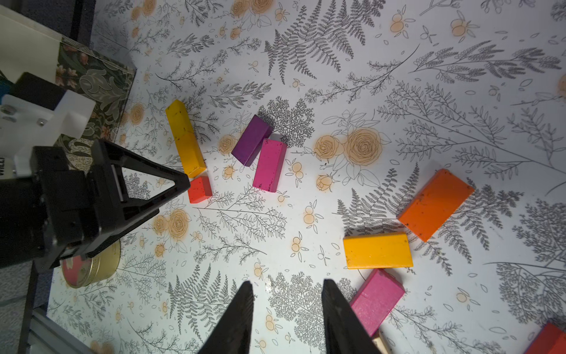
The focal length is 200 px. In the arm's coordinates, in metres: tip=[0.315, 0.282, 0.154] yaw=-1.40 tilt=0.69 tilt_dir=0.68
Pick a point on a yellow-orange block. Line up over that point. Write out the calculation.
Yellow-orange block: pixel (378, 249)
Where the gripper would land: (333, 242)
Gap right in the picture ≈ 0.046 m
Gap up in the picture ≈ -0.001 m
Picture right, in the arm's axes = (cos(yaw), sin(yaw)) = (cos(-1.40), sin(-1.40)) = (0.170, -0.985)
Picture up, in the arm's axes = (-sin(yaw), cos(yaw)) = (0.985, 0.170)
Move = gap right × picture right + gap up × picture up = 0.046 × (0.170, -0.985) + (-0.001) × (0.985, 0.170) = (0.007, -0.045) m
Goal = tip + move = (0.315, 0.282) + (0.007, -0.045) = (0.322, 0.237) m
Length of the move = √(0.007² + (-0.045)²) = 0.046 m
Already lined up (within 0.02 m)? 0.046 ≥ 0.02, so no
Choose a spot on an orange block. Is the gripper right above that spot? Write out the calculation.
Orange block: pixel (435, 203)
Where the gripper would land: (333, 242)
Gap right in the picture ≈ 0.095 m
Gap up in the picture ≈ 0.040 m
Picture right, in the arm's axes = (cos(yaw), sin(yaw)) = (cos(-1.40), sin(-1.40)) = (0.170, -0.985)
Picture up, in the arm's axes = (-sin(yaw), cos(yaw)) = (0.985, 0.170)
Move = gap right × picture right + gap up × picture up = 0.095 × (0.170, -0.985) + 0.040 × (0.985, 0.170) = (0.056, -0.087) m
Goal = tip + move = (0.315, 0.282) + (0.056, -0.087) = (0.371, 0.195) m
Length of the move = √(0.056² + (-0.087)²) = 0.103 m
Lined up (within 0.02 m)? 0.103 ≥ 0.02, so no
